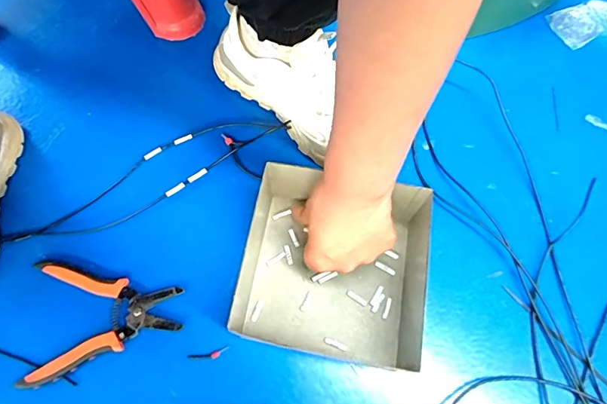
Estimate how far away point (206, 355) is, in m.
0.417
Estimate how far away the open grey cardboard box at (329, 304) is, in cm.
40.8
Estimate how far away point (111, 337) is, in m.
0.423
